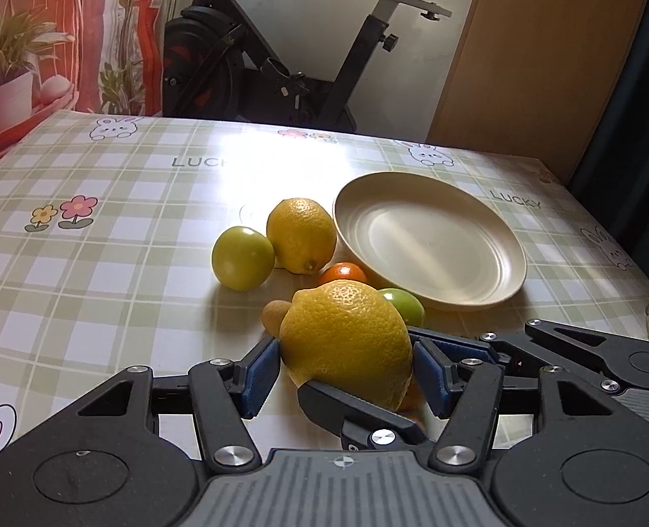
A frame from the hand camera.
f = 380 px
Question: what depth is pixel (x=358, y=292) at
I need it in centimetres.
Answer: Approximately 15.0 cm.

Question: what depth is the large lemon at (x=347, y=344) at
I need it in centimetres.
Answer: Approximately 13.4 cm.

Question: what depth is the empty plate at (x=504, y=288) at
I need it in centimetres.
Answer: Approximately 30.9 cm.

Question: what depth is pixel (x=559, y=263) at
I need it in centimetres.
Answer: Approximately 38.5 cm.

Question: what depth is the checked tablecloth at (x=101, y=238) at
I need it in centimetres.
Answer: Approximately 29.2 cm.

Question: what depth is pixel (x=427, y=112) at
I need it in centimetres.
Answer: Approximately 138.9 cm.

